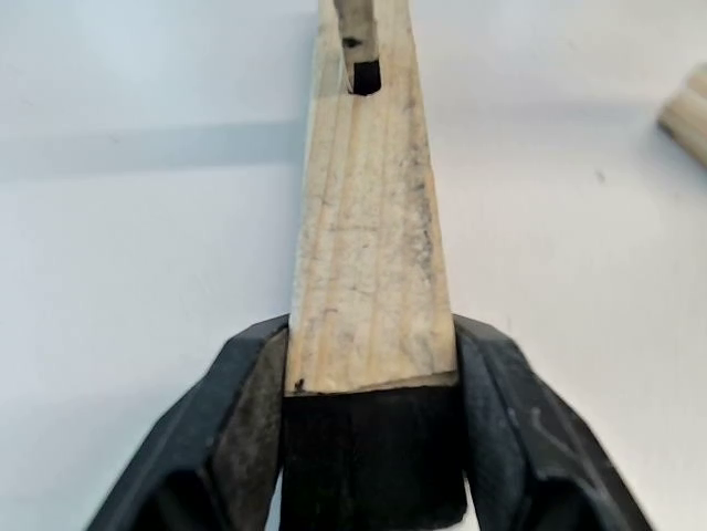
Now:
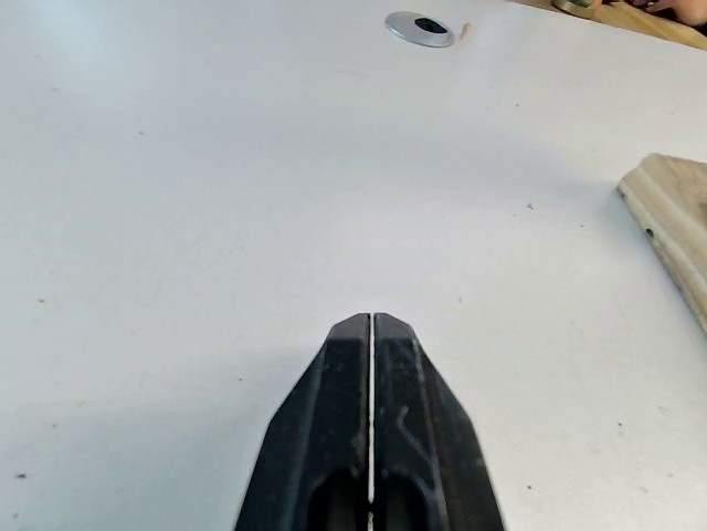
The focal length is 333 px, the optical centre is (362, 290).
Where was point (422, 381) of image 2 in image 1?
on the gripper
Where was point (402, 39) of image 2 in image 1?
out of view
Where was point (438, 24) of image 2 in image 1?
out of view
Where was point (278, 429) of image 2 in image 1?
on the gripper
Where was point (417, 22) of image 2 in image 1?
out of view
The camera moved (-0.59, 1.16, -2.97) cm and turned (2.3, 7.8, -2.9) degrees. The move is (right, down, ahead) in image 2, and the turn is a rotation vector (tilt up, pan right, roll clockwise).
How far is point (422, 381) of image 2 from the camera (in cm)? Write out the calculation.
In image 1: it moves with the camera, so can't triangulate
Estimated depth ≈ 6.6 cm
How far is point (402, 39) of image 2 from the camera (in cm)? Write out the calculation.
In image 1: out of view, so can't triangulate
Estimated depth ≈ 26.3 cm
